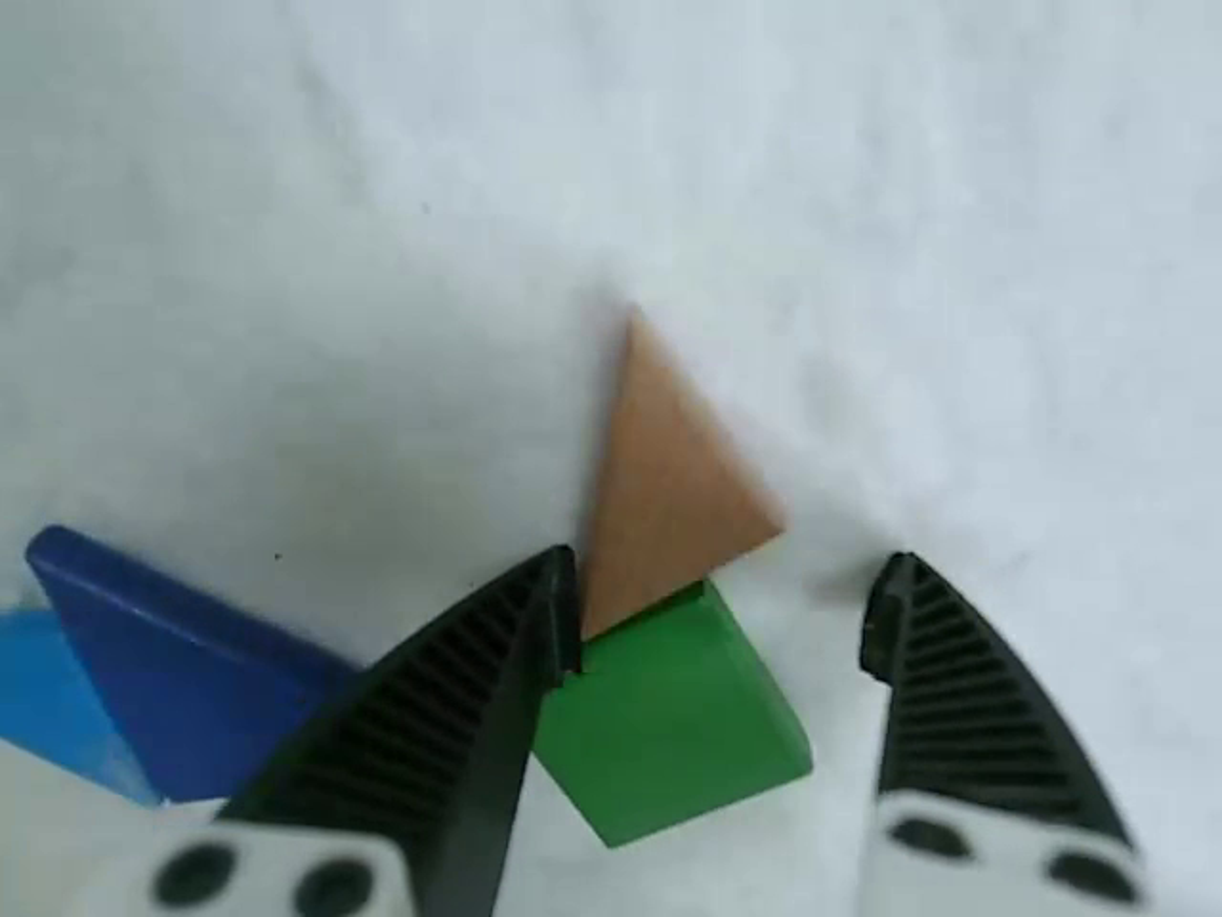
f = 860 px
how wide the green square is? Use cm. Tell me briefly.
About 3.6 cm across.
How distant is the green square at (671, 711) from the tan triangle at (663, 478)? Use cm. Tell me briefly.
Close to 3.6 cm.
